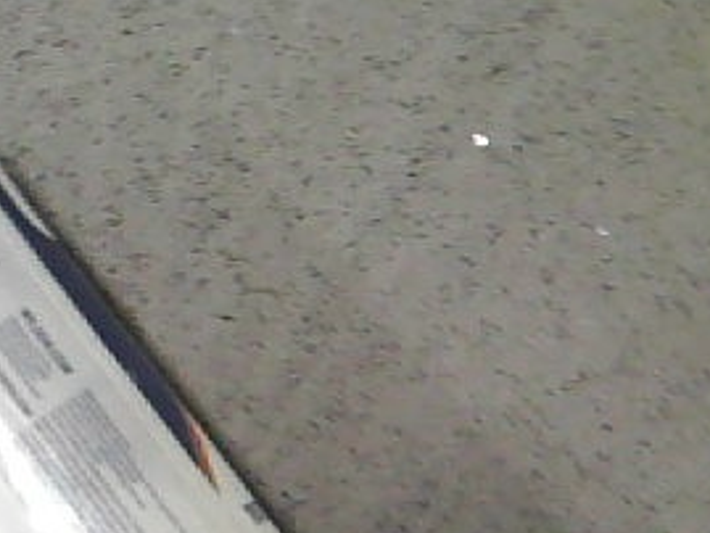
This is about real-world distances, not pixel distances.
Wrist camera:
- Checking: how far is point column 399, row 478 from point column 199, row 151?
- 0.119 m
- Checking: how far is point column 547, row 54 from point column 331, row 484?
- 0.170 m
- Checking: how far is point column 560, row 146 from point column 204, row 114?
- 0.121 m
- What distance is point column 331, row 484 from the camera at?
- 0.386 m
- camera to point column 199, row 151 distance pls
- 0.412 m
